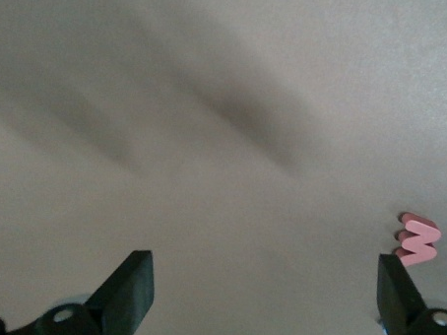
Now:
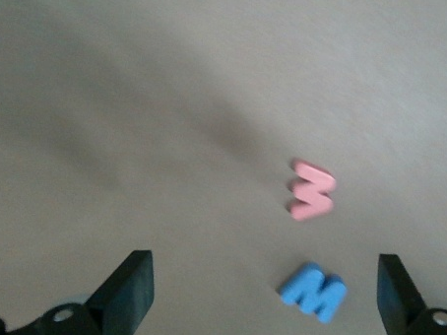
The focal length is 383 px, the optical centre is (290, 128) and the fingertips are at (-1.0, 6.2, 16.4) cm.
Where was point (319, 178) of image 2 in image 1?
[427, 232]
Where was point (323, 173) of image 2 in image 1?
[431, 227]
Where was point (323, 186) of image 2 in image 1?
[430, 239]
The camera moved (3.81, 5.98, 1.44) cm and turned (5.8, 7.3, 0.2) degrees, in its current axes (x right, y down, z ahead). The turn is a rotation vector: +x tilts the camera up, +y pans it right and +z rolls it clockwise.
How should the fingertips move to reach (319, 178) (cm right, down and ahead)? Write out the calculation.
Match in image 1: (427, 232)
Lens distortion: small
With the camera's turn undone = (427, 232) rotated by (-5.8, -7.3, -0.2) degrees = (378, 270)
Parallax in y = 270 − 178 = 92 px
Pixels from centre = 270 − 128 = 142 px
Depth = (focal length × move down − pixels from centre × move ahead) ÷ parallax = (383 × 5.98 − 142 × 1.44) ÷ 92 = (2290.34 − 204.48) ÷ 92 = 2085.86 ÷ 92 = 22.7 cm
Right of the camera = (x − centre x) × depth ÷ focal length = (319 − 290) × 22.7 ÷ 383 = 1.7 cm
Down from the camera = (y − centre y) × depth ÷ focal length = (178 − 128) × 22.7 ÷ 383 = 3.0 cm
From the fingertips = (right, down, depth) − fingertips = (1.7, 3.0, 22.7) − (-1.0, 6.2, 16.4) = (2.7, -3.2, 6.3) cm
Between the fingers? no
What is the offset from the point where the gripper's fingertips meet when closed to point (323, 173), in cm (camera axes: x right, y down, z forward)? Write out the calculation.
Match in image 1: (431, 227)
Lens distortion: small
With the camera's turn undone = (431, 227) rotated by (-5.8, -7.3, -0.2) degrees = (382, 265)
Parallax in y = 265 − 173 = 92 px
Pixels from centre = 265 − 128 = 137 px
Depth = (focal length × move down − pixels from centre × move ahead) ÷ parallax = (383 × 5.98 − 137 × 1.44) ÷ 92 = (2290.34 − 197.28) ÷ 92 = 2093.06 ÷ 92 = 22.8 cm
Right of the camera = (x − centre x) × depth ÷ focal length = (323 − 290) × 22.8 ÷ 383 = 2.0 cm
Down from the camera = (y − centre y) × depth ÷ focal length = (173 − 128) × 22.8 ÷ 383 = 2.7 cm
From the fingertips = (right, down, depth) − fingertips = (2.0, 2.7, 22.8) − (-1.0, 6.2, 16.4) = (3.0, -3.5, 6.4) cm
Between the fingers? no
